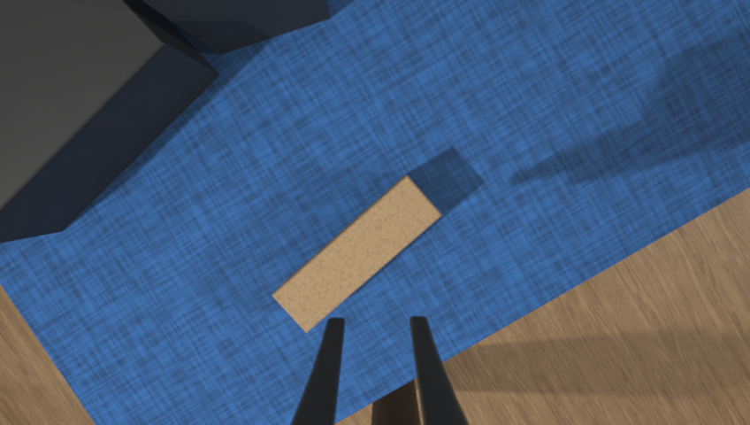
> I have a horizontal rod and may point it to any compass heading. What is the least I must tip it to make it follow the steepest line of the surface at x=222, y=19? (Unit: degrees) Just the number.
90
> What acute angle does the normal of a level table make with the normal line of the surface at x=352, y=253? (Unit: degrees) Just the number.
0
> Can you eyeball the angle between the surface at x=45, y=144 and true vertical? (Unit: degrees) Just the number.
90
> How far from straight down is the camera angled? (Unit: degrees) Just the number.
5
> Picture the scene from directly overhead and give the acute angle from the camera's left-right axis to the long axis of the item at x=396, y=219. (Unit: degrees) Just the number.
42
